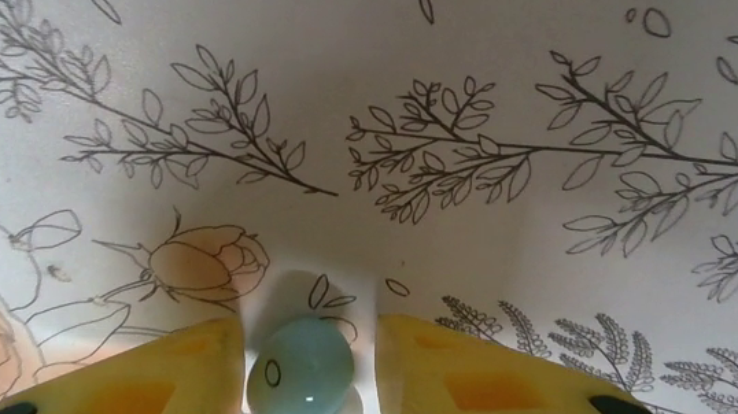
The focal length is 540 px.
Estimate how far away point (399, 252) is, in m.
0.09
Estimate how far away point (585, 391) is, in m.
0.06
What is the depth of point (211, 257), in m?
0.09
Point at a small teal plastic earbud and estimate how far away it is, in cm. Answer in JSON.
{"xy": [302, 376], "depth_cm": 8.8}
